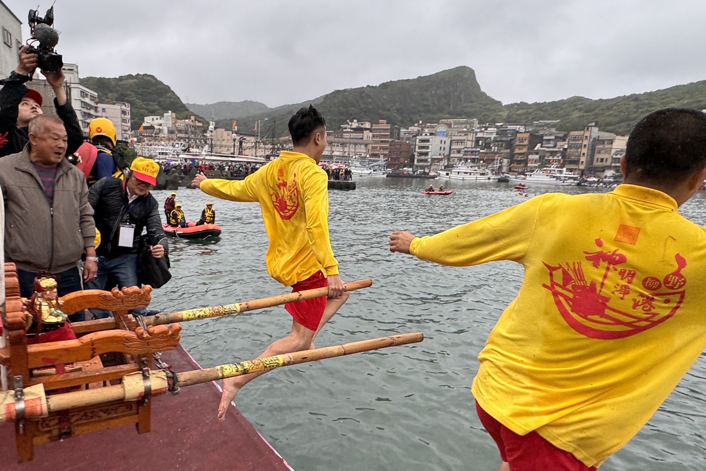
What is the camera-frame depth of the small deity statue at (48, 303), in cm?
229.5
